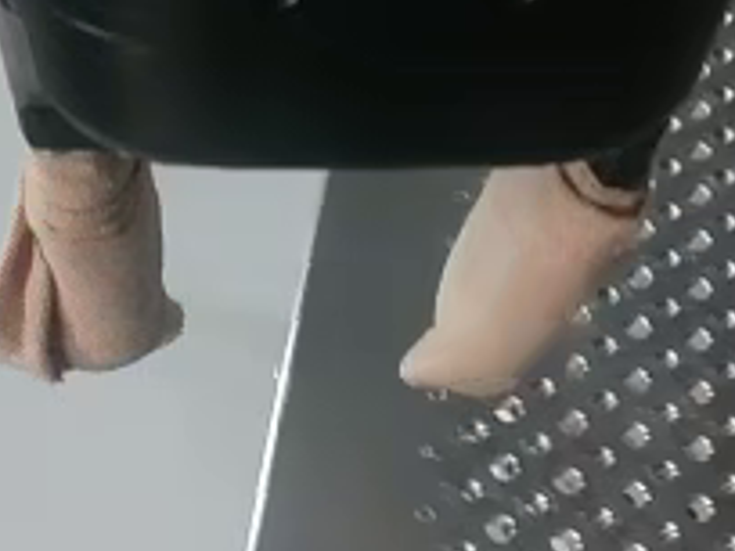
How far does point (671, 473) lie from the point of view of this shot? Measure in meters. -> about 0.363 meters
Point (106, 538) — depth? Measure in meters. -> about 0.329 meters
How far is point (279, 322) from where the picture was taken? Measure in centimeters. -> about 37.2 centimeters
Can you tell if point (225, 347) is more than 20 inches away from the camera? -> no
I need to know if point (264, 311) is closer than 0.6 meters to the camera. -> yes
